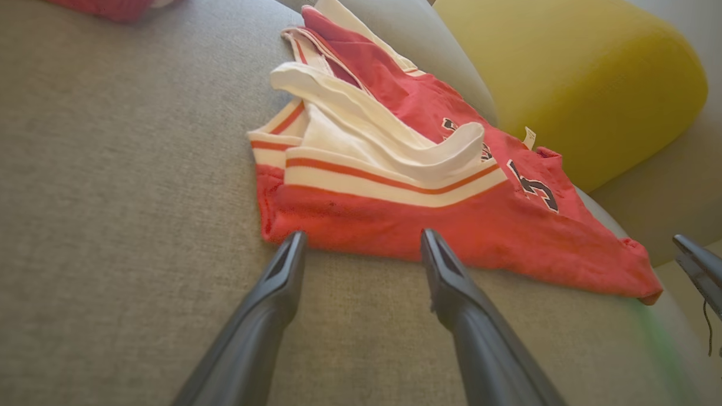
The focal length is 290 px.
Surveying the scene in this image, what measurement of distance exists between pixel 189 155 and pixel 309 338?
0.085 metres

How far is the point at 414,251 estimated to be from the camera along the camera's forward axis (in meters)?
0.141

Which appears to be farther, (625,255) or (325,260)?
(625,255)

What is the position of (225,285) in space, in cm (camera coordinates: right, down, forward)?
(-4.5, 2.8, 9.7)

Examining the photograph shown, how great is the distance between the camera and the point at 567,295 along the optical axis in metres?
0.214

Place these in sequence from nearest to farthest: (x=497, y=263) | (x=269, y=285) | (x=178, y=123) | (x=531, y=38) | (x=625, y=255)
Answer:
(x=269, y=285)
(x=178, y=123)
(x=497, y=263)
(x=625, y=255)
(x=531, y=38)

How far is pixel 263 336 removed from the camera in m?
0.068

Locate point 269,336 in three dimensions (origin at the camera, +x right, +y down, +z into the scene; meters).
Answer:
(-0.022, 0.032, 0.070)

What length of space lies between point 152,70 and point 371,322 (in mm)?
150

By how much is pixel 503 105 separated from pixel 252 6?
2.124 feet

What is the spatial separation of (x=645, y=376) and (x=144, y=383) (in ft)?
1.043

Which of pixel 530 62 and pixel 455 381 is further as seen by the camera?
pixel 530 62

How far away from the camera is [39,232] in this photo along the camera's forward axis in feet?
0.254

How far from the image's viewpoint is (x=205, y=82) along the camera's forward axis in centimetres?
14.2

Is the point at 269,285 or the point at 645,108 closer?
the point at 269,285

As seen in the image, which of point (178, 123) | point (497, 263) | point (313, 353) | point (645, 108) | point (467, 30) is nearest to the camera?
point (313, 353)

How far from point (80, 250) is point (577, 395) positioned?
23.3cm

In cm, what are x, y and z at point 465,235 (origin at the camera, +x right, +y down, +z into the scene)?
(5.9, 1.8, 16.3)

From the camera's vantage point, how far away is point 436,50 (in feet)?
1.918

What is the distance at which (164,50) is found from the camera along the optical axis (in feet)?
0.459

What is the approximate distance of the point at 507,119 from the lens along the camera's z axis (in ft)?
2.214

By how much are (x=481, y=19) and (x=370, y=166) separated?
100.8 centimetres

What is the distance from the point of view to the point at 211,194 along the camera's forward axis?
0.111m
